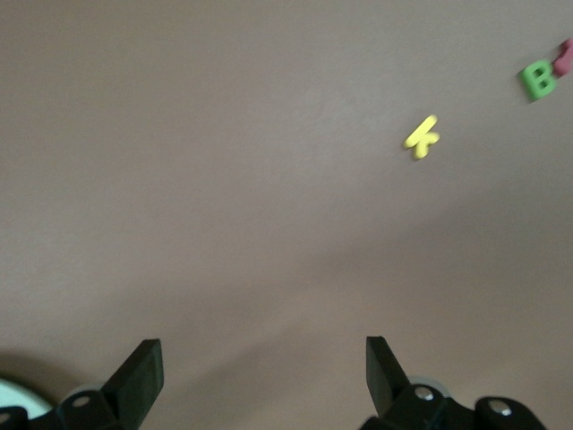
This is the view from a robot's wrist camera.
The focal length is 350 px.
<question>What's the 3D distance pixel 124,138 to pixel 136,413?</question>
<answer>about 225 mm</answer>
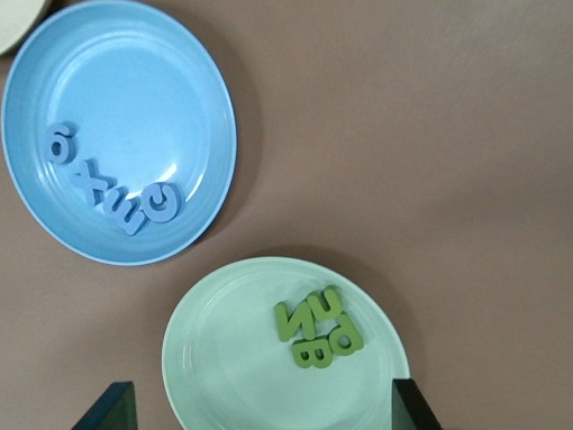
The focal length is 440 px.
<question>What's the 3D distance pixel 56,171 to pixel 238,309?</question>
<answer>about 193 mm</answer>
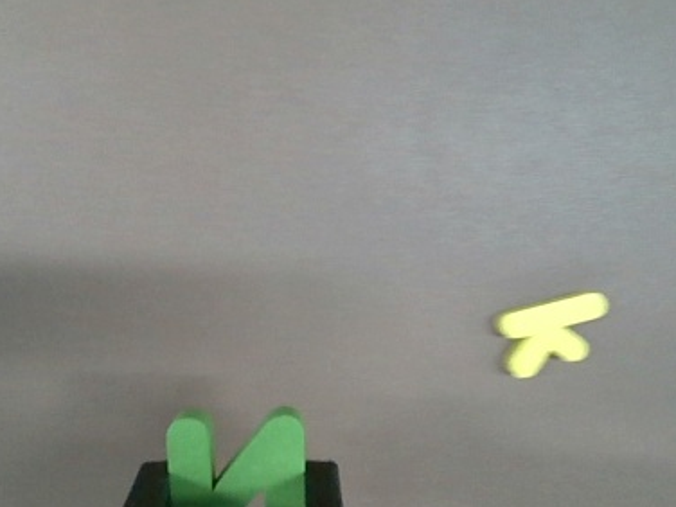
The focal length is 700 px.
<question>What's the 3D distance pixel 621,40 to pixel 662,380?</question>
<answer>about 116 mm</answer>
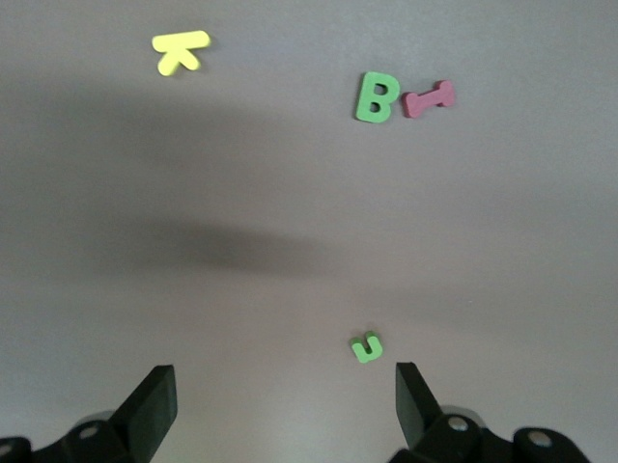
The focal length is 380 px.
<question>What's the 3D distance pixel 111,282 to pixel 560,268?</question>
<answer>about 368 mm</answer>
